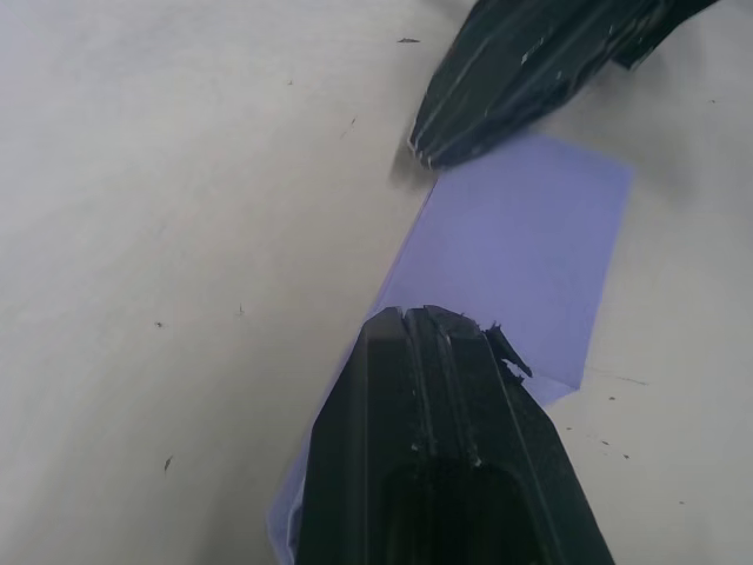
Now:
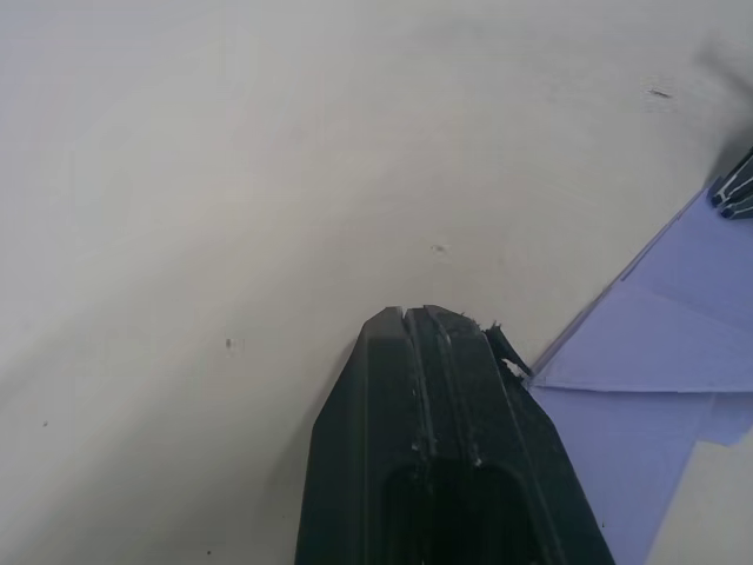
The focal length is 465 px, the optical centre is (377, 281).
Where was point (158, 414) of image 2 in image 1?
out of view
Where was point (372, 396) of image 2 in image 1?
on the gripper
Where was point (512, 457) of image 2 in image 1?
on the gripper
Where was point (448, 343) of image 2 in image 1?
on the gripper
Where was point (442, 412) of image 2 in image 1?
on the gripper
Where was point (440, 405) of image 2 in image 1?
on the gripper
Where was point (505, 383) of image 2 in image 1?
on the gripper
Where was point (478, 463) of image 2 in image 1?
on the gripper
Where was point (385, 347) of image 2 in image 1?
on the gripper
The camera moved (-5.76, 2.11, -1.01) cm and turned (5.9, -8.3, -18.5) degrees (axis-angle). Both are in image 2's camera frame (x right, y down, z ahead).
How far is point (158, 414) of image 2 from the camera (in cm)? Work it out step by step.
In image 1: out of view, so can't triangulate
Depth by eye ≈ 8.7 cm
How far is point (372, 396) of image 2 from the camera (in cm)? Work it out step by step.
In image 1: it moves with the camera, so can't triangulate
Depth by eye ≈ 6.2 cm
